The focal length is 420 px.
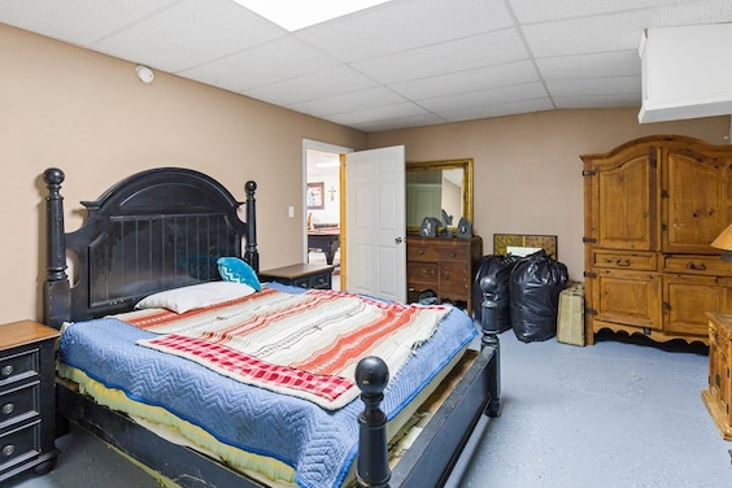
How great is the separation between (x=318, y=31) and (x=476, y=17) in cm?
89

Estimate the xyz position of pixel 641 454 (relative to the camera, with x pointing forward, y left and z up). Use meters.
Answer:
(2.19, -1.42, -1.08)

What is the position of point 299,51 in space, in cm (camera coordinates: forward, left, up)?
(269, 44, 125)

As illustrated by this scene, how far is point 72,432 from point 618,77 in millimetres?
4428

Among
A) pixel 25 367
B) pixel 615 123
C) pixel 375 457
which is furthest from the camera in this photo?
pixel 615 123

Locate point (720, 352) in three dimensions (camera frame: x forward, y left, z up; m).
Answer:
(2.50, -2.08, -0.64)

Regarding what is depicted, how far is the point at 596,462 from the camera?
2.12 m

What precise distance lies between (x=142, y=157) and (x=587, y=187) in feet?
12.2

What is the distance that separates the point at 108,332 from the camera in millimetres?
2219

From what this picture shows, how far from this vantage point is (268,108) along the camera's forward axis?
400 cm

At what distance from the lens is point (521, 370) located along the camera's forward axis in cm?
327

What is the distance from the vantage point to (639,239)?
3.60 meters

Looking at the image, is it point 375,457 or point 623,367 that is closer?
point 375,457

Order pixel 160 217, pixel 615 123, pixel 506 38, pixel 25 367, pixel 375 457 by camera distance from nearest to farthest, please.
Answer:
pixel 375 457, pixel 25 367, pixel 506 38, pixel 160 217, pixel 615 123

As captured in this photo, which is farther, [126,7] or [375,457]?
[126,7]

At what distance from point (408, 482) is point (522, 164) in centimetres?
403

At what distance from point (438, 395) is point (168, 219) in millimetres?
2253

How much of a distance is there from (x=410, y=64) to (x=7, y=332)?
9.53ft

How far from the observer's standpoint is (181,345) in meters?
1.96

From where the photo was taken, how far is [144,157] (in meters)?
2.97

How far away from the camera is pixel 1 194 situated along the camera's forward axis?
226 centimetres

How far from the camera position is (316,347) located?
197 centimetres

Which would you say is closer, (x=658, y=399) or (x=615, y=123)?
(x=658, y=399)
